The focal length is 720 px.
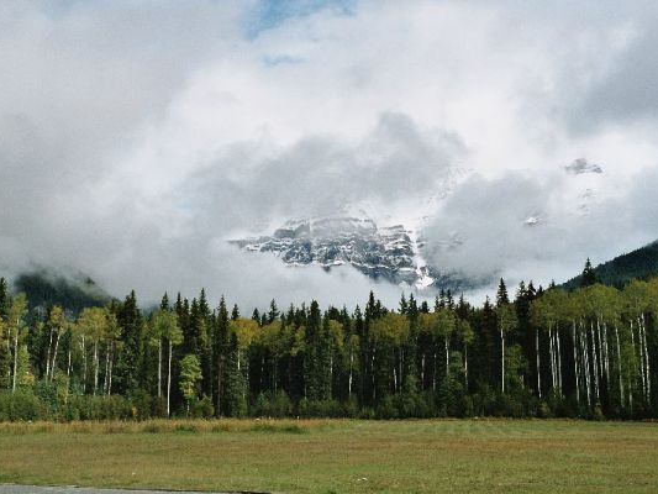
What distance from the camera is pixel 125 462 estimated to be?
3606 cm

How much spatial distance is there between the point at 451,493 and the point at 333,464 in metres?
11.3

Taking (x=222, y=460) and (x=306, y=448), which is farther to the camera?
(x=306, y=448)

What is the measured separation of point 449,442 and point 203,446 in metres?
17.0

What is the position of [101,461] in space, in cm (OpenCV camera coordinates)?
(-1146, 1082, 3649)

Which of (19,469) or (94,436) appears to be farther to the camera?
(94,436)

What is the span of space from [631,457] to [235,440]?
28.6 metres

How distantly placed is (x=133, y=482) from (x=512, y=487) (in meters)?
14.1

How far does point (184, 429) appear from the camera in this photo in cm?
6561

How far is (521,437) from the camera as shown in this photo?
186 ft

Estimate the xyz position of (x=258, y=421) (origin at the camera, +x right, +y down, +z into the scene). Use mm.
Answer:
(-6806, 16908, 70019)

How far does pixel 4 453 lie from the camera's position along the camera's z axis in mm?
41200

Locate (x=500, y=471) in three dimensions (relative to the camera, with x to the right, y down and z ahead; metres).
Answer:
(7.35, 9.60, 31.07)

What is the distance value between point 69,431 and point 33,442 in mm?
13802

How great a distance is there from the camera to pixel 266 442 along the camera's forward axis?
5106 cm

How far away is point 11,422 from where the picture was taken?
74.2 meters

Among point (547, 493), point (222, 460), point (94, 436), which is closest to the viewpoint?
point (547, 493)

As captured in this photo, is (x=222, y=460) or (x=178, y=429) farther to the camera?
(x=178, y=429)

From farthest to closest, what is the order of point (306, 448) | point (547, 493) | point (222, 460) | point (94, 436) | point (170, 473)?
point (94, 436) > point (306, 448) > point (222, 460) > point (170, 473) > point (547, 493)

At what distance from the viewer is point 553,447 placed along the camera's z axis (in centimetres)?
4458

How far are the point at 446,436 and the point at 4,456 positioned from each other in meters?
34.0

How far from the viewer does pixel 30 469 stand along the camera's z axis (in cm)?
3229

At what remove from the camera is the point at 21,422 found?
2756 inches
